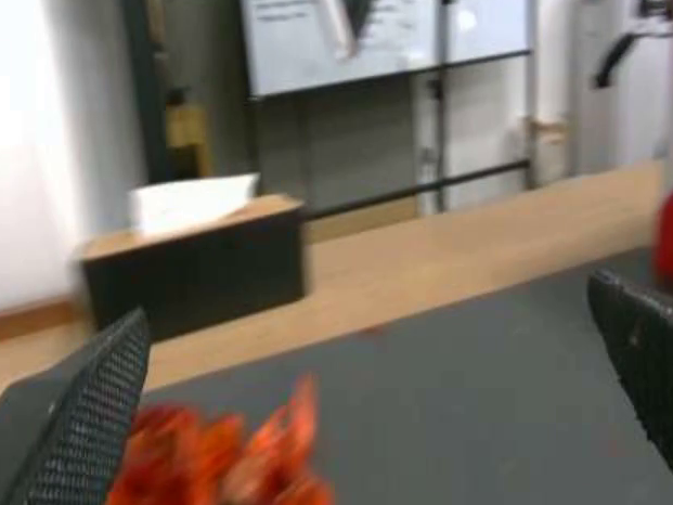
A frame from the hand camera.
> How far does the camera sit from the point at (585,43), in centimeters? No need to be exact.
316
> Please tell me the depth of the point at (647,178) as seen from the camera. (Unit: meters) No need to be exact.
0.80
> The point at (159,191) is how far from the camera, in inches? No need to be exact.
23
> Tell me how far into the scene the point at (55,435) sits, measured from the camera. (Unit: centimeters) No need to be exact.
8
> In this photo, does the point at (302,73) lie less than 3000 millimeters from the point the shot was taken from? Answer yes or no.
Yes.
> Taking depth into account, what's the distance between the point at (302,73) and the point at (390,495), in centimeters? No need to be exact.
224
